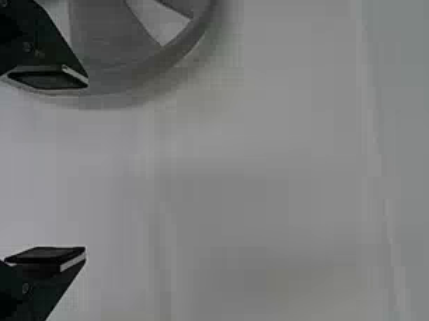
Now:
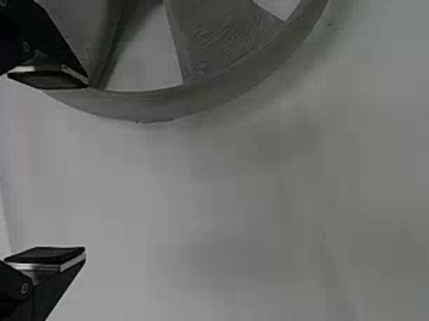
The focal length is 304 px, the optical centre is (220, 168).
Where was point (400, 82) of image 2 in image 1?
[235, 114]
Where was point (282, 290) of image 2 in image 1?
[119, 251]
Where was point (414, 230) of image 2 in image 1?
[223, 218]
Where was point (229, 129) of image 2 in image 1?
[103, 116]
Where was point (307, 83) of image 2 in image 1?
[172, 97]
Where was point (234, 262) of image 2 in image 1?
[84, 224]
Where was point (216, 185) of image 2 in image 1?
[82, 159]
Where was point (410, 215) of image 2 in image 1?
[223, 206]
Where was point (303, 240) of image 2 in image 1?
[144, 214]
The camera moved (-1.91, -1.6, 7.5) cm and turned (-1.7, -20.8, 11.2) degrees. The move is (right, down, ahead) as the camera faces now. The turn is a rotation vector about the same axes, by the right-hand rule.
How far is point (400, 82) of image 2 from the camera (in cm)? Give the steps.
In image 1: (235, 114)
Lens distortion: small
With the camera's turn undone = (235, 114) rotated by (1.7, 20.8, -11.2) degrees = (339, 86)
Disparity in x = 339 - 400 = -61 px
Pixels from centre = 339 - 220 = 119 px
Depth = (focal length * move right - pixels from centre * move ahead) / disparity = (304 * (-1.91) - 119 * 7.5) / (-61) = (-580.64 - 892.5) / (-61) = -1473.14 / (-61) = 24.1 cm
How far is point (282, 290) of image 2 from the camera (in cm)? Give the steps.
In image 1: (119, 251)
Lens distortion: small
With the camera's turn undone = (119, 251) rotated by (1.7, 20.8, -11.2) degrees = (249, 245)
Disparity in y = 245 - 290 = -45 px
Pixels from centre = 245 - 168 = 77 px
Depth = (focal length * move down - pixels from centre * move ahead) / disparity = (304 * (-1.6) - 77 * 7.5) / (-45) = (-486.4 - 577.5) / (-45) = -1063.9 / (-45) = 23.6 cm
